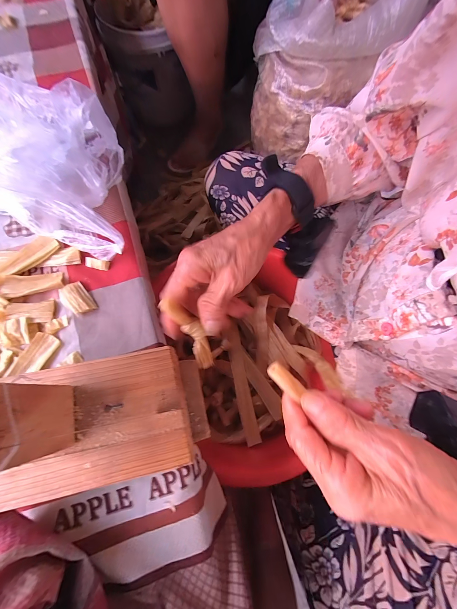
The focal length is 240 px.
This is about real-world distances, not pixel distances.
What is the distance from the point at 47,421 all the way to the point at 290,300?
0.374m

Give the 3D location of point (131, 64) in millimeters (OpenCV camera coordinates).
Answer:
(-279, -693, 685)

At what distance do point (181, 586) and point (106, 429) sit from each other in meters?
0.129

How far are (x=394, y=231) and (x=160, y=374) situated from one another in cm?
28.3

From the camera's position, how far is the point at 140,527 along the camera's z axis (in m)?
0.195

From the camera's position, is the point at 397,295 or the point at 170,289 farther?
the point at 397,295

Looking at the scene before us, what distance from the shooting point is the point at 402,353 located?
0.805ft

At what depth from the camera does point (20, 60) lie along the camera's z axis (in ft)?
1.269

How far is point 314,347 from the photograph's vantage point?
16.40 inches

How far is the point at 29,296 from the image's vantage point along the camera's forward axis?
0.832ft

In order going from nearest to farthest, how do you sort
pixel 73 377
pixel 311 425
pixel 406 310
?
pixel 311 425
pixel 73 377
pixel 406 310

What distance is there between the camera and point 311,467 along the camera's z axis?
0.149 metres

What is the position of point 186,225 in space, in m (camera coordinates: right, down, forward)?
(-0.111, -0.209, 0.634)

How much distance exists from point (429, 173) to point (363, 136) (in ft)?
0.235

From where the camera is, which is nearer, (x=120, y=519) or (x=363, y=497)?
(x=363, y=497)

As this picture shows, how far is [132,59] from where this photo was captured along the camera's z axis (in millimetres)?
673

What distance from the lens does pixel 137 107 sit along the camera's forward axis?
2.621ft

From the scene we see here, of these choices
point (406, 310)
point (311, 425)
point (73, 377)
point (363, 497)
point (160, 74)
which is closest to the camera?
point (363, 497)

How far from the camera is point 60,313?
249 millimetres

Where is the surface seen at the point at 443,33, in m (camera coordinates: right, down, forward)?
(0.125, -0.157, 0.135)

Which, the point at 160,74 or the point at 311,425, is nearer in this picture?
the point at 311,425

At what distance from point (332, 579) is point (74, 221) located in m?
0.429

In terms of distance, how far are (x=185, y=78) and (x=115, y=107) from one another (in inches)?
9.19
